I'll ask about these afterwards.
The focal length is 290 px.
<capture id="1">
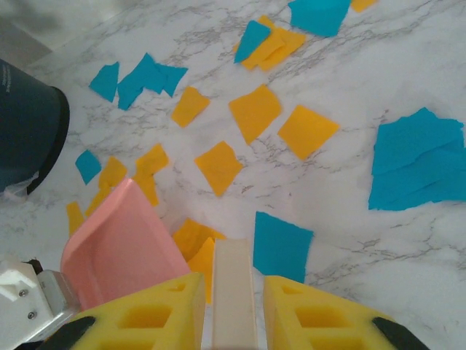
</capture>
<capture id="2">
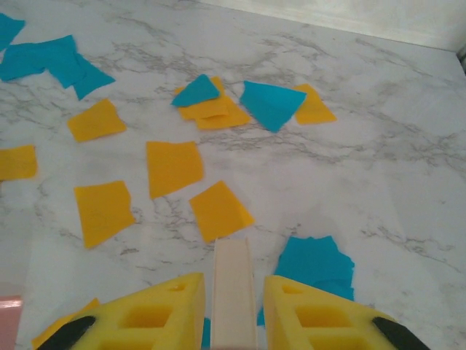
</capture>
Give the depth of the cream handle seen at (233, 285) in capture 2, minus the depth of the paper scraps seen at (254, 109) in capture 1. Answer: -249 mm.
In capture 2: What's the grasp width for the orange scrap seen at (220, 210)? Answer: 46 mm.
